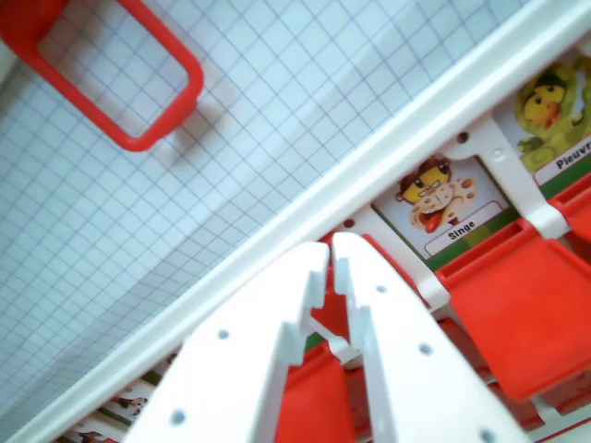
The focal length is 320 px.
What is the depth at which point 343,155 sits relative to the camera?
0.240ft

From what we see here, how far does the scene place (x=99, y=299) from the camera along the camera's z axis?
8.9cm

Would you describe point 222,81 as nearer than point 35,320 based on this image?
Yes

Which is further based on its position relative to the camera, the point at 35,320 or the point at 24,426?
the point at 24,426

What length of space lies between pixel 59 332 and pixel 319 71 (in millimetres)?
102

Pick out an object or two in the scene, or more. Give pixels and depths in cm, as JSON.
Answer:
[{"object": "yellow animal", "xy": [549, 101], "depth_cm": 6.9}, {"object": "grey gridded mat", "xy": [277, 84], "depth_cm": 6.7}]

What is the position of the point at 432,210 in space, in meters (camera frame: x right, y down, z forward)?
(0.034, 0.000, 0.081)

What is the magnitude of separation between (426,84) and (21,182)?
94 millimetres

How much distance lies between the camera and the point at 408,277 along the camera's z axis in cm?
8.6

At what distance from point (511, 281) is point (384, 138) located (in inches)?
1.72

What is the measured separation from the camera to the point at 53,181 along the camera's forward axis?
75 millimetres

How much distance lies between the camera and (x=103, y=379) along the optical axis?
0.329 ft

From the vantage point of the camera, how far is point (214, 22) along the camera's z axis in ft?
0.20

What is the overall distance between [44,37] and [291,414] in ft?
0.36

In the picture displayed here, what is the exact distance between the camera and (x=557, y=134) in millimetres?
72

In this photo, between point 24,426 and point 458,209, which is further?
point 24,426

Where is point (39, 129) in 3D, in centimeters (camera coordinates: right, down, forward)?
(-5.7, -1.8, 7.0)

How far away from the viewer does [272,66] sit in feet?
0.22
